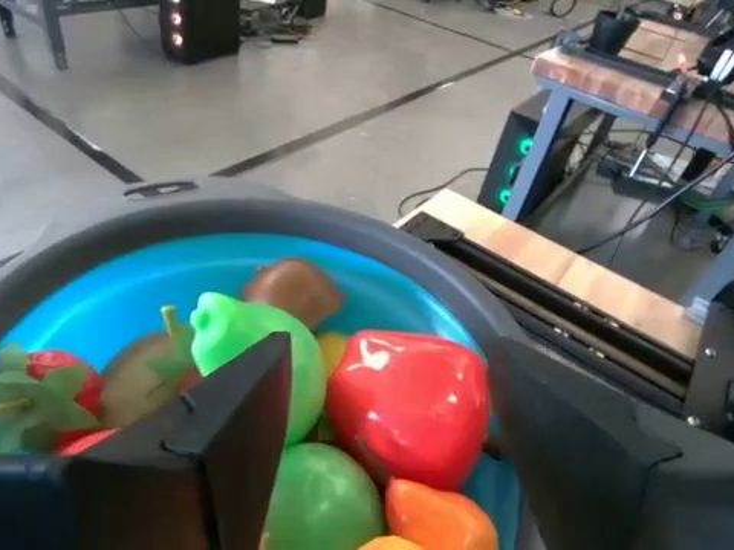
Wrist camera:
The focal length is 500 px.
Estimate the fruit near column 407, row 401's real width, not how big it looks in the image. Use inches.
2.1
Estimate, in the real 3D scene, the distance from the blue bowl near column 266, row 229 to the fruit near column 407, row 401. Use inches.
4.3
What's the camera's distance to the fruit near column 407, row 401 in inches?
6.2
